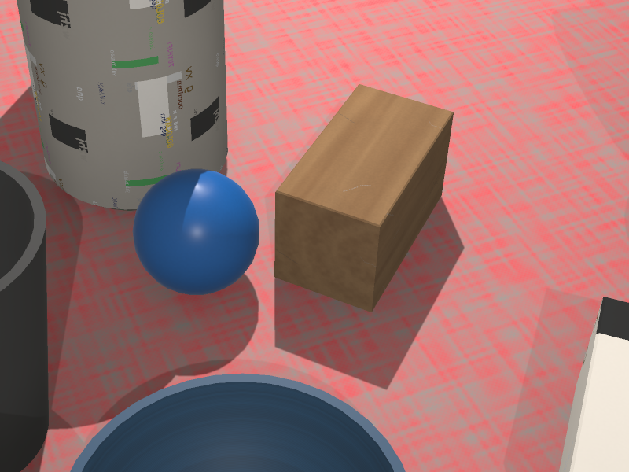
Operator: Taking the point at (36,318) as the closer one, how much farther is the block near (361,196)?
A) 6.9 centimetres
B) 13.5 centimetres
Robot: A)
Operator: How far from the ball near (196,231) is the point at (187,420)?
A) 2.4 centimetres
B) 4.0 centimetres
C) 1.5 centimetres
D) 6.5 centimetres
Robot: D)
Operator: Judging from the image, how far is the point at (68,74) from the block near (361,196)?
A) 6.6 centimetres
B) 16.9 centimetres
C) 26.9 centimetres
D) 10.6 centimetres
Robot: D)
Operator: what depth is the ball near (196,231) at
A) 21.4 centimetres
B) 35.2 centimetres
C) 13.0 centimetres
D) 7.9 centimetres
Robot: B)
Operator: At what distance from the camera does the point at (245,203) appear?
A) 21.3 centimetres
B) 36.5 centimetres
Robot: B)
Operator: How far does the camera sit from the point at (187,420)?
A) 66.0 centimetres
B) 31.7 centimetres
Robot: B)
